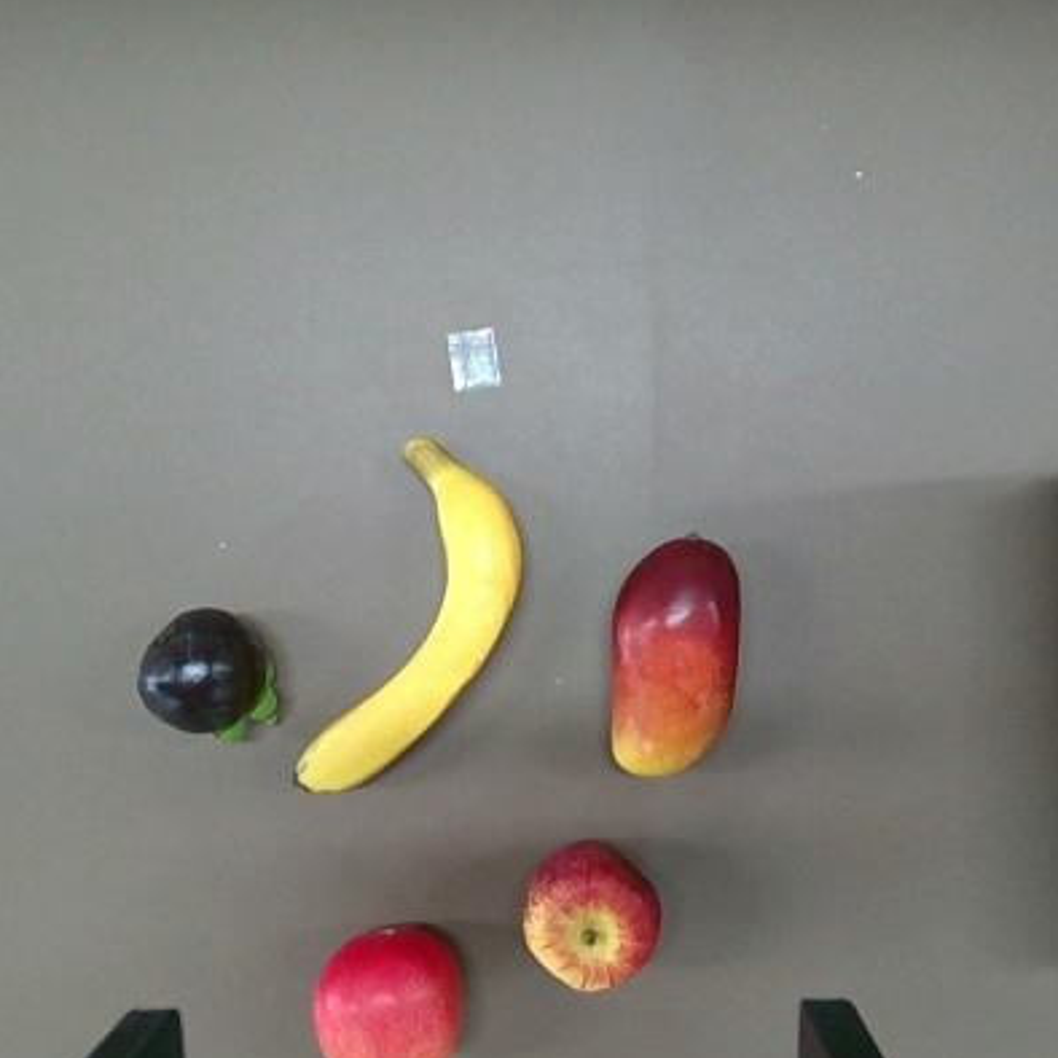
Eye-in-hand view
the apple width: 7.0 centimeters
